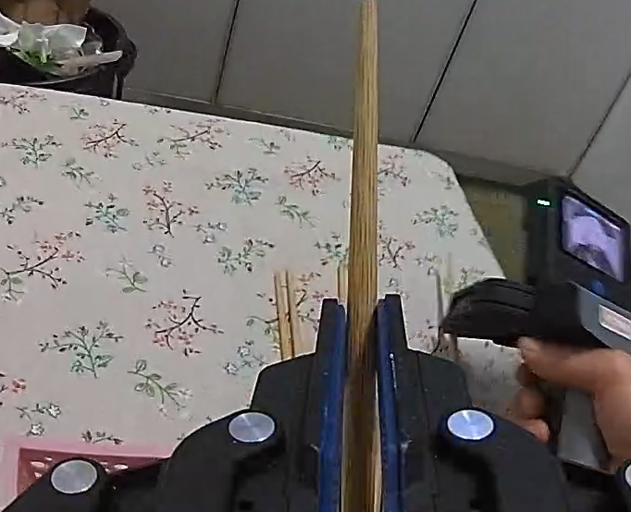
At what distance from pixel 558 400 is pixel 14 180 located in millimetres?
450

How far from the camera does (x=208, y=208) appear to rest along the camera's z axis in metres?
0.497

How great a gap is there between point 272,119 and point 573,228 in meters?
0.814

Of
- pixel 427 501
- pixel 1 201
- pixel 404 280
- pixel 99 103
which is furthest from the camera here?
pixel 99 103

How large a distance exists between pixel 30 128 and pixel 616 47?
104.9 centimetres

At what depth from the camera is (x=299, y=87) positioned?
101.5 cm

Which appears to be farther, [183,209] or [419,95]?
[419,95]

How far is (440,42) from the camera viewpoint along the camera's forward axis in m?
0.965

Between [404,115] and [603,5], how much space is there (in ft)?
1.490

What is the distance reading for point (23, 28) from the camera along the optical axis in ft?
1.927

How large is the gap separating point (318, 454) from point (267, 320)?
1.182ft

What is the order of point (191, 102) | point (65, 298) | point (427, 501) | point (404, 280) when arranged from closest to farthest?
point (427, 501) < point (65, 298) < point (404, 280) < point (191, 102)

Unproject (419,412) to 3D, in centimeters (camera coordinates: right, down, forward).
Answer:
(1.6, 2.5, 8.6)

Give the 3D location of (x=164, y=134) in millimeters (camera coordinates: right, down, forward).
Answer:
(-151, -117, 543)

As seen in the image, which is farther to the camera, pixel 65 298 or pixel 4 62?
pixel 4 62

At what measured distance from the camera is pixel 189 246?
0.462 metres

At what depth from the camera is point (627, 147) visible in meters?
1.033

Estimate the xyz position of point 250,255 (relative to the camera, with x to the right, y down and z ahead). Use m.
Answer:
(-0.054, 0.000, 0.475)

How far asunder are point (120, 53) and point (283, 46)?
1.219ft

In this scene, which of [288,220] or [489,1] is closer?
[288,220]

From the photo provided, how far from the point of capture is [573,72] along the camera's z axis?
101.9 centimetres

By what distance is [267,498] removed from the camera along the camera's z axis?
7.3 cm

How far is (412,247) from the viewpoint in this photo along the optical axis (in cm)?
53.7
